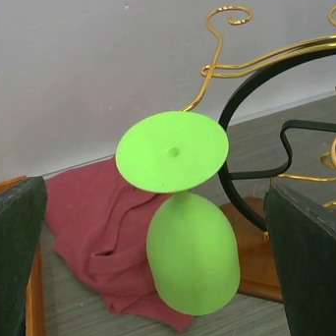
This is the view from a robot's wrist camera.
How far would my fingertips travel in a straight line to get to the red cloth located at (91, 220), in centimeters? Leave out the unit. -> 38.3
